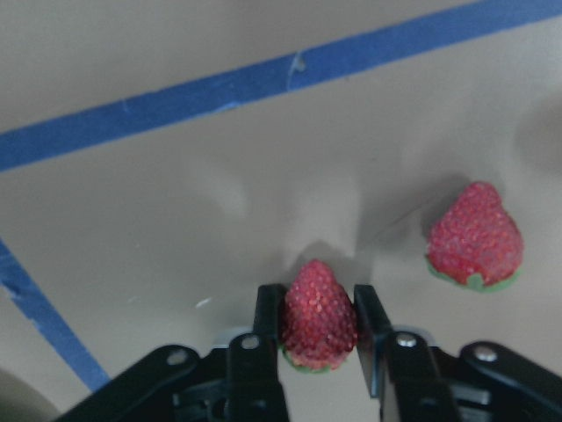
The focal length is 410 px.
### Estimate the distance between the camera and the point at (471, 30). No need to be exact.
Roughly 0.11 meters

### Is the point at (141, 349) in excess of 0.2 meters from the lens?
No

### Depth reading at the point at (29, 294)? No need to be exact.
Roughly 0.13 meters

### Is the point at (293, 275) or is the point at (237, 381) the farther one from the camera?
The point at (293, 275)

